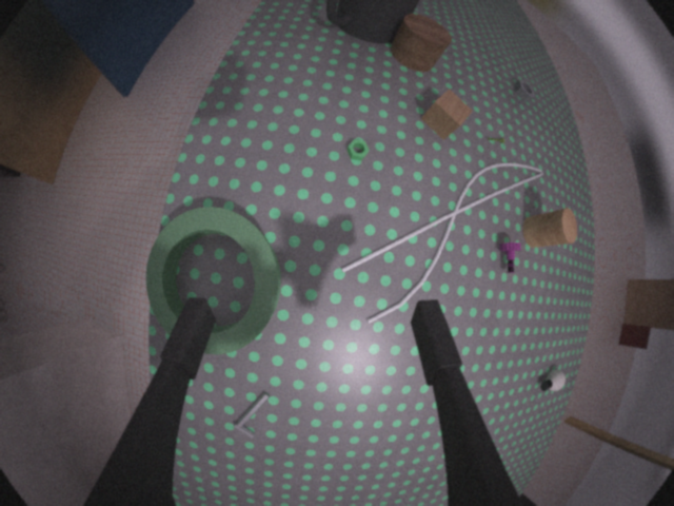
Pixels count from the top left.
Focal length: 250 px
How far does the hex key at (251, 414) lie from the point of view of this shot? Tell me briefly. 17.5 centimetres.
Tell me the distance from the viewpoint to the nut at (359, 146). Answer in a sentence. I'd say 20.5 centimetres.
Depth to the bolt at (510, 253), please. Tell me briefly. About 21.1 centimetres.
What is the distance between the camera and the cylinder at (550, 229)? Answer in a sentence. I'd say 19.1 centimetres.
